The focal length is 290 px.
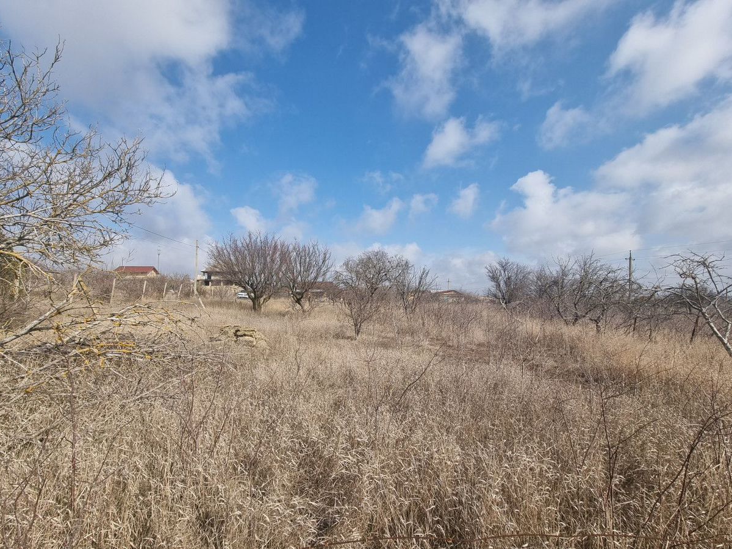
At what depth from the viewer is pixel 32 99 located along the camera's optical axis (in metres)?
3.76

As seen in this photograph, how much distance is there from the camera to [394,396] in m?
3.93

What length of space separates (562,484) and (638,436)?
1.37 metres

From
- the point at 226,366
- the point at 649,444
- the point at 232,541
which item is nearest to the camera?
the point at 232,541

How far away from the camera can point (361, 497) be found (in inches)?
80.0

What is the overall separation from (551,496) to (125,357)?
4349 millimetres

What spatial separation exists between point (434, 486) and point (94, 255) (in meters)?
6.13

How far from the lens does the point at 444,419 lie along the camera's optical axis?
3212 mm

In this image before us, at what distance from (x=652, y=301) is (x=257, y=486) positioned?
338 inches

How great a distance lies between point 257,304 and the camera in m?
18.9

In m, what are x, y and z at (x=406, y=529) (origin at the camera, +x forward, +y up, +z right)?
(1.88, -1.66, 0.26)

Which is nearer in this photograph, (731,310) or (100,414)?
(100,414)

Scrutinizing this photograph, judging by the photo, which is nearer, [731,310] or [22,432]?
[22,432]

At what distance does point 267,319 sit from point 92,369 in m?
9.49

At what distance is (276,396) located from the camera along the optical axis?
12.2ft

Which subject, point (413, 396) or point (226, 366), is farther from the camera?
point (226, 366)

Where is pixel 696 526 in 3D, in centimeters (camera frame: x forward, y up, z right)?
(181, -152, 199)

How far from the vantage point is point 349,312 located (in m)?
11.3

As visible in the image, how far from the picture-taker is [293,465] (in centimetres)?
238

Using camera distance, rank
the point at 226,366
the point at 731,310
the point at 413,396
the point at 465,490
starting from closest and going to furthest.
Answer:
1. the point at 465,490
2. the point at 413,396
3. the point at 226,366
4. the point at 731,310

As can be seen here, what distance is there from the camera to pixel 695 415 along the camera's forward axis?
3349 millimetres

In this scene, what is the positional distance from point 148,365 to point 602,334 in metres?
10.2

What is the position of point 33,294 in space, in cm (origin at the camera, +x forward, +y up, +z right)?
(581, -44, -696)
